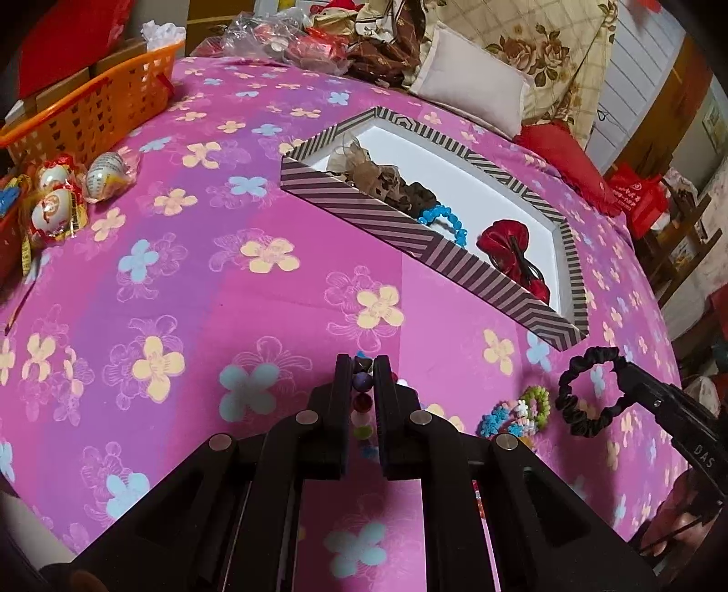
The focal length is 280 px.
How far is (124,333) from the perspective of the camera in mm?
138

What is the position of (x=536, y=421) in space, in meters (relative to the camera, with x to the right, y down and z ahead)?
(0.143, 0.100, 0.179)

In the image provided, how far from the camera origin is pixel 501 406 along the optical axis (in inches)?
6.88

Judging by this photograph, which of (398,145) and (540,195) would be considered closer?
(398,145)

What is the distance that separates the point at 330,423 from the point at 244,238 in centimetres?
17.3

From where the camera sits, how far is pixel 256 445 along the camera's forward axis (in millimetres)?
73

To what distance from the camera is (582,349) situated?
0.802ft

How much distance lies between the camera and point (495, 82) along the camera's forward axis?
66.2cm

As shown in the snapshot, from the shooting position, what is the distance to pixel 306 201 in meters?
0.243

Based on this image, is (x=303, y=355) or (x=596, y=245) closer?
(x=303, y=355)

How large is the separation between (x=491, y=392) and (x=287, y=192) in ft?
0.809

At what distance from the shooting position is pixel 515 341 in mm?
222

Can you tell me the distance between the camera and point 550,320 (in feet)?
0.686

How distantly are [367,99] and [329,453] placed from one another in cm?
58.3

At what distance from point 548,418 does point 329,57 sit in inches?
36.04

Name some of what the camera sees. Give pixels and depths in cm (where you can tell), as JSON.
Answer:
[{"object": "scrunchie", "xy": [587, 392], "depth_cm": 21.4}, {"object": "striped tray", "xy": [410, 228], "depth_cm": 21.4}, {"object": "colourful flower bracelet", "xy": [514, 415]}, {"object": "multicoloured bead bracelet", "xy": [363, 401]}]

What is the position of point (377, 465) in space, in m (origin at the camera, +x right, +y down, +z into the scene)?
(0.010, 0.098, 0.144)

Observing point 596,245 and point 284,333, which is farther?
point 596,245
